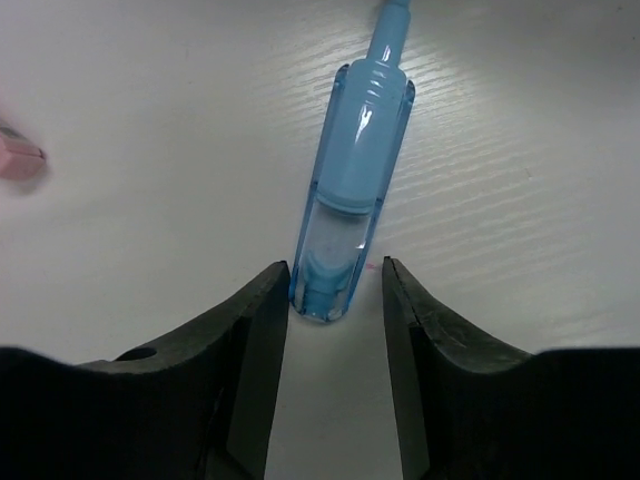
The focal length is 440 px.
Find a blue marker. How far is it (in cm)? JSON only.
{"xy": [372, 95], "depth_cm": 13.1}
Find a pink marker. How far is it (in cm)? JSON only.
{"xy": [18, 159], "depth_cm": 14.5}
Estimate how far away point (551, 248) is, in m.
0.146
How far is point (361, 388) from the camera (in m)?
0.149
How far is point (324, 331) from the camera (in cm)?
14.9
